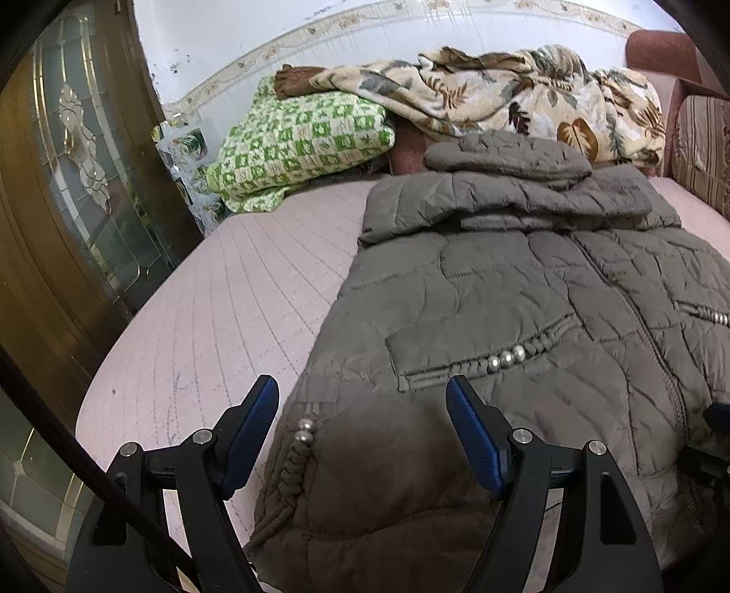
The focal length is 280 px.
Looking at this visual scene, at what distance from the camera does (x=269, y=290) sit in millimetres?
361

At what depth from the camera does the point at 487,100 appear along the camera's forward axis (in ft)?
1.55

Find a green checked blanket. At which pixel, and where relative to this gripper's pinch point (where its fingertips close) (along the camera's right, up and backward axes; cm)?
(301, 142), offset (-13.8, 39.9, -41.6)

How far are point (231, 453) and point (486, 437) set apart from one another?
7.6 centimetres

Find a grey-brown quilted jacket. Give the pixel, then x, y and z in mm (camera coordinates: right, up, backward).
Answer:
(525, 310), at (118, -5, -181)

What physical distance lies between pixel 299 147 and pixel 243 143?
0.19 meters

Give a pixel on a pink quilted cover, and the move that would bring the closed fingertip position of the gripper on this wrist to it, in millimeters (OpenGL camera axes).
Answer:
[219, 310], offset (-202, 25, -228)

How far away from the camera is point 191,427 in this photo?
210 millimetres

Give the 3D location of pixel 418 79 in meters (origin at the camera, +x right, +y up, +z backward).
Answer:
(0.133, 0.542, -0.508)

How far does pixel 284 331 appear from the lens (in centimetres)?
28.4

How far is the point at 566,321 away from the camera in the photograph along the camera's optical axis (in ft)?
0.53

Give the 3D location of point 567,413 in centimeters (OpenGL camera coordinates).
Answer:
(11.0, -5.9, -11.3)

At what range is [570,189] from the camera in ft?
0.88

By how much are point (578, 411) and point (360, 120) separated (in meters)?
0.60

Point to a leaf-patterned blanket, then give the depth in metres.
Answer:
(525,96), 0.445 metres

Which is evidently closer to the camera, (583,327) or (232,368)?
(583,327)

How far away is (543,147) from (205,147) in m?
1.05

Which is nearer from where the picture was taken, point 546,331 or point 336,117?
point 546,331

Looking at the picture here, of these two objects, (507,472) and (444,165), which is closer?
(507,472)

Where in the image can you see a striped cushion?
(703, 151)

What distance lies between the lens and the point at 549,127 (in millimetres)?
445

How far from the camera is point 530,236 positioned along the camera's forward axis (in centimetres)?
26.3
